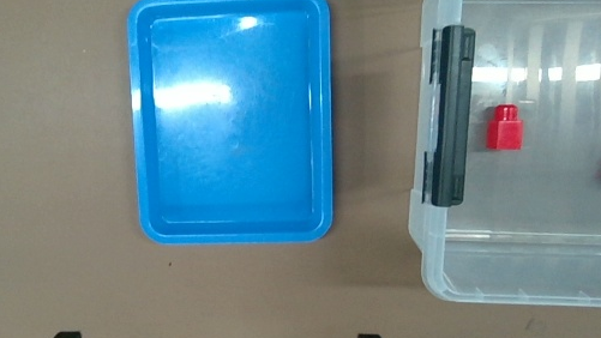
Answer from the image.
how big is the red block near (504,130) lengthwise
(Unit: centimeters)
5.7 centimeters
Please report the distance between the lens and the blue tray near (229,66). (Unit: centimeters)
62.9 centimeters
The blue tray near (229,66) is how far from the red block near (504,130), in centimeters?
36.2 centimeters
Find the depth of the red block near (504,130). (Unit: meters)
0.581 meters
